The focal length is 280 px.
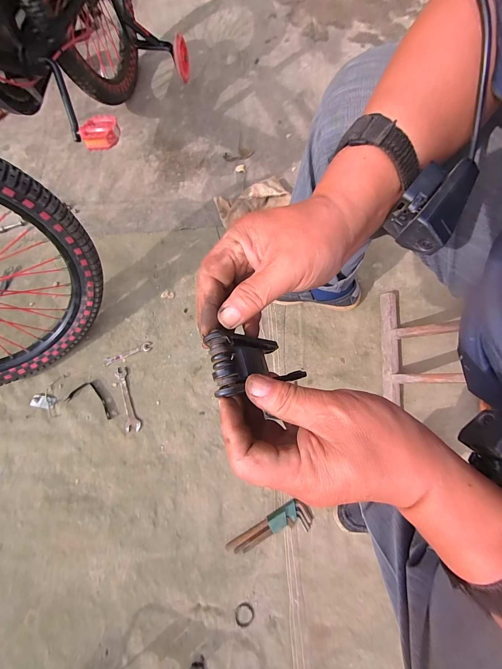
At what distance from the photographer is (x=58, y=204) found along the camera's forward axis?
46.2 centimetres

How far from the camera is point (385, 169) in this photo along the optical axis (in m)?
0.20

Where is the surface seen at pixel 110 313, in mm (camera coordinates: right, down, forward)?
(-357, -53, 715)

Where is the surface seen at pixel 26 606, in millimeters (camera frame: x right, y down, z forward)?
(-420, 509, 528)

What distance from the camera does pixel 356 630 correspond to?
0.54m

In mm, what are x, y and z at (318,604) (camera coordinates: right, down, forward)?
(133, 530, 555)

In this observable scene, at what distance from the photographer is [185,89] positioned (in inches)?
36.78

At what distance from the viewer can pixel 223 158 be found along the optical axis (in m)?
0.84

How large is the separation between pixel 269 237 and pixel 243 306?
5.1 centimetres

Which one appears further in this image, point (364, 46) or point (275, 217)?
point (364, 46)

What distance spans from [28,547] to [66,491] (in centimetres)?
10.4

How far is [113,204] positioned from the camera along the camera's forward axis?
80.9 cm

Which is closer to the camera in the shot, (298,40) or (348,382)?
(348,382)

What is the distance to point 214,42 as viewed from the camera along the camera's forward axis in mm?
1010

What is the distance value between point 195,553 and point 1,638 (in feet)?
1.20

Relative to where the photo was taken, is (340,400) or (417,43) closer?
(340,400)

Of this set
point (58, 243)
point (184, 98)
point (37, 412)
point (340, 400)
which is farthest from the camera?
point (184, 98)

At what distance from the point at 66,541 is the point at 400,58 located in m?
0.83

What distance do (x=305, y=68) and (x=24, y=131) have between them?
930mm

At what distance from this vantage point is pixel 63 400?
64.0 centimetres

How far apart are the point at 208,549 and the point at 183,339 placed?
448 millimetres

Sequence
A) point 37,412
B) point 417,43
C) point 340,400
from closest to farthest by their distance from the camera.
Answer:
point 340,400 → point 417,43 → point 37,412

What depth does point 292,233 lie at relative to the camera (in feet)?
0.62
